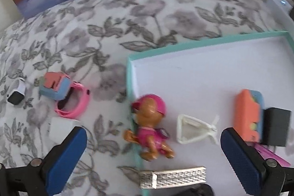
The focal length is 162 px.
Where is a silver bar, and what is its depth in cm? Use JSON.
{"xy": [173, 177], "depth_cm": 15.7}
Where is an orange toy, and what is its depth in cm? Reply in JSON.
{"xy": [248, 113], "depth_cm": 17.9}
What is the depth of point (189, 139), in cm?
15.5
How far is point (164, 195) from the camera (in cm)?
17.3
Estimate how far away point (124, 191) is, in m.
0.183
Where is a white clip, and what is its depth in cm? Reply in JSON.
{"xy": [195, 127], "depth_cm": 16.4}
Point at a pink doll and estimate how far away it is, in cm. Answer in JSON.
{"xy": [149, 124], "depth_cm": 17.7}
